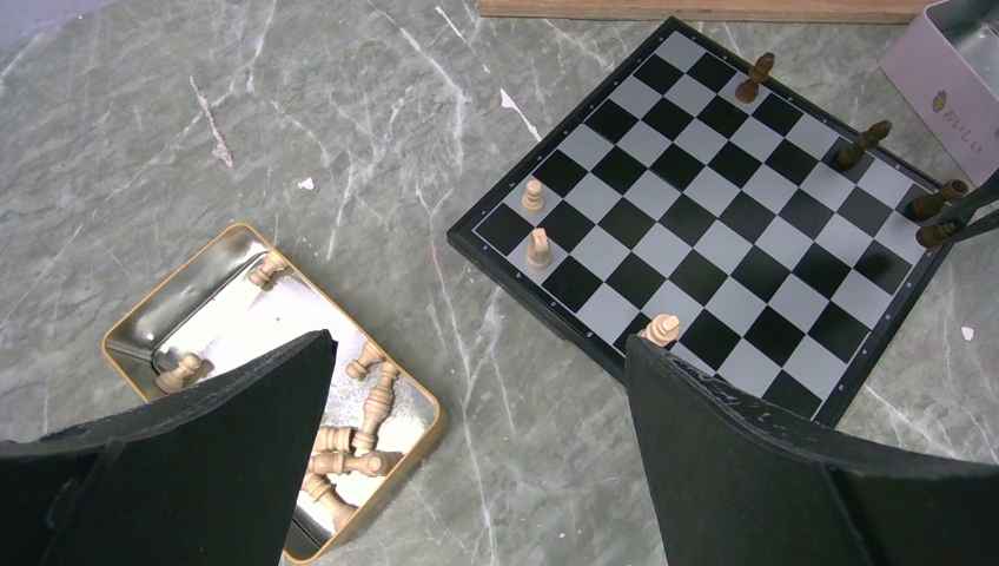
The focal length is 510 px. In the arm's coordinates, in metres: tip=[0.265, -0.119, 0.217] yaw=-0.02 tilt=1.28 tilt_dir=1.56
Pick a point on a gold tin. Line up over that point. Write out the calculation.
Gold tin: pixel (118, 342)
Where the gripper would land: (489, 429)
Offset right in the image: about -0.236 m
Offset up in the image: about 0.044 m
Image right, in the arm's axes = (cos(yaw), sin(yaw)) = (cos(-0.02), sin(-0.02)) = (1.000, -0.020)
Image up, in the arm's axes = (-sin(yaw), cos(yaw)) = (0.020, 1.000)
Move = offset right * image right + offset up * image up = -0.236 * (1.000, -0.020) + 0.044 * (0.020, 1.000) = (-0.235, 0.049) m
New position = tip + move = (0.265, -0.119) + (-0.235, 0.049) = (0.030, -0.070) m
Distance to move = sqrt((-0.235)^2 + 0.049^2) = 0.240 m
Lined up already (within 0.02 m)? 0.240 >= 0.02, so no
